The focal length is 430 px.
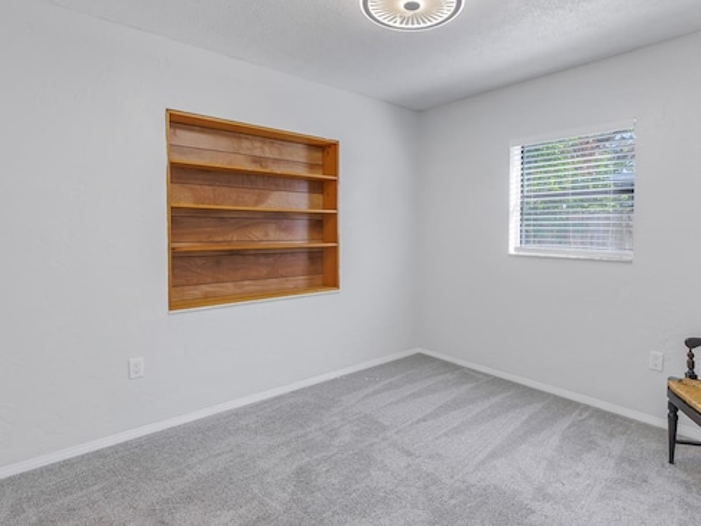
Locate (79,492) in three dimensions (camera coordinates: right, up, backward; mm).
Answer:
(-1298, -1111, -2245)

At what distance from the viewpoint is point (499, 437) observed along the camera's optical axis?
8.47 ft

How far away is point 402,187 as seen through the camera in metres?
4.22

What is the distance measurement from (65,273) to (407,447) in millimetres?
2156

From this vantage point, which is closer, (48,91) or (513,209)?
(48,91)

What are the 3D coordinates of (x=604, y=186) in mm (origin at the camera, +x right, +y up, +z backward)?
(1812, 547, -2915)

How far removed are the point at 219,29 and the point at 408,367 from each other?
300cm

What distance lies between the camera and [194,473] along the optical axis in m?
2.36

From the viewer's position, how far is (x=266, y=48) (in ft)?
9.50

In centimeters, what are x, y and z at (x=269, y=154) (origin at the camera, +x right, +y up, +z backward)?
(-62, 85, -347)

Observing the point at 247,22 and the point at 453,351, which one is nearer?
the point at 247,22

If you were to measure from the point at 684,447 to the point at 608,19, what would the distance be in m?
2.48

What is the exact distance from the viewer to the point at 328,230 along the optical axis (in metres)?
3.81

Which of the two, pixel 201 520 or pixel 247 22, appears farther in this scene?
pixel 247 22

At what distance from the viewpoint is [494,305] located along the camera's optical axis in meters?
3.65

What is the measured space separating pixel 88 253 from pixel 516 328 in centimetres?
305

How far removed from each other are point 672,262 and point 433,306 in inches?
84.2

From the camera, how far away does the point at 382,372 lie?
382cm

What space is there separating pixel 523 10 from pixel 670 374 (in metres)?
2.36

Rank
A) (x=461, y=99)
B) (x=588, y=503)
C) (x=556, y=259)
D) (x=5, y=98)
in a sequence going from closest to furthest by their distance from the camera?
(x=588, y=503) < (x=5, y=98) < (x=556, y=259) < (x=461, y=99)

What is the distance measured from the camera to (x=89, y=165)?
8.56ft

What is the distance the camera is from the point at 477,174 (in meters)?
3.73

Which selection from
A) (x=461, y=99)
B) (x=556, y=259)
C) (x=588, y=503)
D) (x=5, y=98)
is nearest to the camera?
(x=588, y=503)
